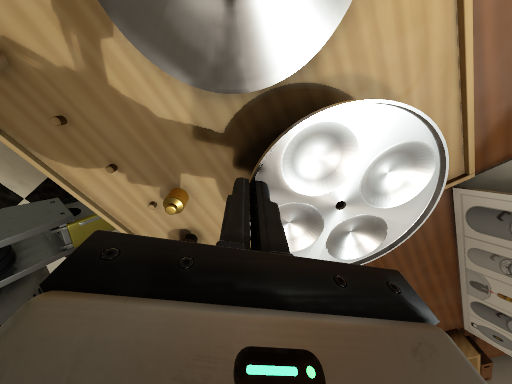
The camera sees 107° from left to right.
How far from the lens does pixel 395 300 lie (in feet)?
0.202

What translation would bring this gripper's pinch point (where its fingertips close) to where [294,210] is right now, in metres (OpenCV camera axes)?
(0.041, 0.019, 0.024)

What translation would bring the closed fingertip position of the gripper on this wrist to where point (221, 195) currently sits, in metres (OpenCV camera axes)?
(-0.035, 0.006, 0.066)

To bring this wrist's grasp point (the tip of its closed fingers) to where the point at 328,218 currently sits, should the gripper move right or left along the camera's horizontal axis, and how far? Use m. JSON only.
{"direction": "right", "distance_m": 0.072}

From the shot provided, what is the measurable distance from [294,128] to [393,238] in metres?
0.160

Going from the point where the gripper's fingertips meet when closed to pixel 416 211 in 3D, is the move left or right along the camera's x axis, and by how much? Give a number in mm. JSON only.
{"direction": "right", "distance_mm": 155}

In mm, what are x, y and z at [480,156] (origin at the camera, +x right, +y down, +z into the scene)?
(257, -41, 215)

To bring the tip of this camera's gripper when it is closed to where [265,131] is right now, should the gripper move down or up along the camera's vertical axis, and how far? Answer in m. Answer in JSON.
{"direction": "up", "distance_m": 0.058}

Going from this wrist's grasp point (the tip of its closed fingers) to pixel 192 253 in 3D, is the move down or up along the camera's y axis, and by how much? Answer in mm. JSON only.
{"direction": "down", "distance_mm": 21}

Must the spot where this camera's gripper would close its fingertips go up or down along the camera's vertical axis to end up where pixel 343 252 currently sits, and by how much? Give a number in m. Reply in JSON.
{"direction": "down", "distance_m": 0.067}

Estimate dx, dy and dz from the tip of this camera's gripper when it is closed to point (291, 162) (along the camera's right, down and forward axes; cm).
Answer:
(3.4, -2.2, -0.3)

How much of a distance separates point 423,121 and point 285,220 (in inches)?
5.11

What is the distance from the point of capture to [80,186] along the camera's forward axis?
0.678ft

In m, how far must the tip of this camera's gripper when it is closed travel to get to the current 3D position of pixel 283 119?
0.079

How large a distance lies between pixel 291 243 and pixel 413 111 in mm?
143

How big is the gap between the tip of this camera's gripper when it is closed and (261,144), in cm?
6.1

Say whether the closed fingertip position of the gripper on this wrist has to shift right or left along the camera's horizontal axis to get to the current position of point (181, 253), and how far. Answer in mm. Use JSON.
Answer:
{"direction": "left", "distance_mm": 18}

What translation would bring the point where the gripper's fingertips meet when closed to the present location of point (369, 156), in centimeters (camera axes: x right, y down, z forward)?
(9.3, -2.6, -0.8)

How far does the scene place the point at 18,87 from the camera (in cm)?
15.9

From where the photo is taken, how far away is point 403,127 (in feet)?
0.443
